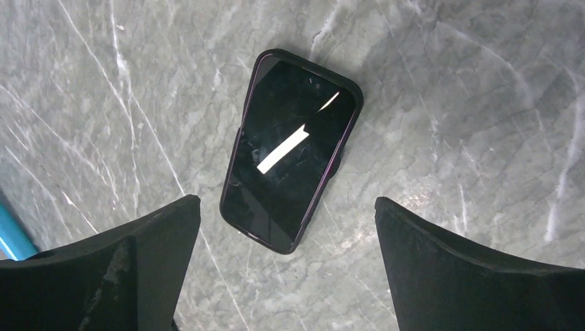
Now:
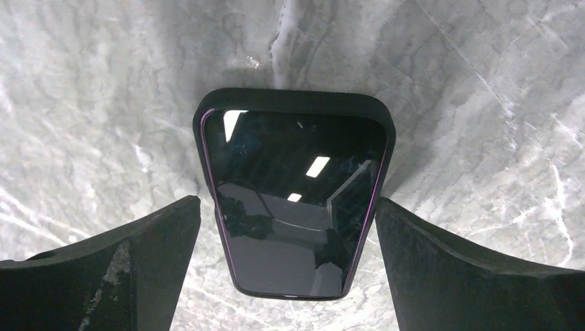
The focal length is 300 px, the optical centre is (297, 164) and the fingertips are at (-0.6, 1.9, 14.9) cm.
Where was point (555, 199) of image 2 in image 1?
[460, 219]
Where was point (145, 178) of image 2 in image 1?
[210, 95]
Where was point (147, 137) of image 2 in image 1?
[226, 67]
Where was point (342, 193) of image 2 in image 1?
[317, 141]
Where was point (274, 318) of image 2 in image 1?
[229, 269]
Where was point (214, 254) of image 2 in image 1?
[218, 176]
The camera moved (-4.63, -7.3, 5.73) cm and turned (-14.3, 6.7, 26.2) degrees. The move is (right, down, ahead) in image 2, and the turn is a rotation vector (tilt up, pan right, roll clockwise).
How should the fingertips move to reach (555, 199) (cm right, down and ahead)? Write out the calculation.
Same point in image 1: (460, 219)
Lens distortion: small
With the camera's turn undone = (460, 219) rotated by (14.3, -6.7, -26.2) degrees = (411, 78)
Disparity in x = 411 - 555 = -144 px
Pixels from centre = 411 - 297 = 114 px
Depth = (focal length × move right - pixels from centre × move ahead) / disparity = (300 × (-4.63) - 114 × 5.73) / (-144) = (-1389 - 653.22) / (-144) = -2042.22 / (-144) = 14.2 cm
Right of the camera ≈ 12.4 cm
Down from the camera ≈ 1.7 cm
From the fingertips = (right, down, depth) - fingertips = (12.4, 1.7, 14.2) - (-0.6, 1.9, 14.9) = (13.0, -0.2, -0.7) cm
Would the fingertips close on that exact spot? no
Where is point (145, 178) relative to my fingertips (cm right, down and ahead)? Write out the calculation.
Same point in image 1: (210, 95)
Lens distortion: small
With the camera's turn undone = (210, 95) rotated by (14.3, -6.7, -26.2) degrees = (120, 69)
Disparity in y = 69 - 178 = -109 px
Pixels from centre = 69 - 164 = -95 px
Depth = (focal length × move down - pixels from centre × move ahead) / disparity = (300 × (-7.3) - (-95) × 5.73) / (-109) = (-2190 - (-544.35)) / (-109) = -1645.65 / (-109) = 15.1 cm
Right of the camera = (x - centre x) × depth / focal length = (145 - 297) × 15.1 / 300 = -7.7 cm
Down from the camera = (y - centre y) × depth / focal length = (178 - 164) × 15.1 / 300 = 0.7 cm
From the fingertips = (right, down, depth) - fingertips = (-7.7, 0.7, 15.1) - (-0.6, 1.9, 14.9) = (-7.1, -1.2, 0.2) cm
Would the fingertips close on that exact spot? no
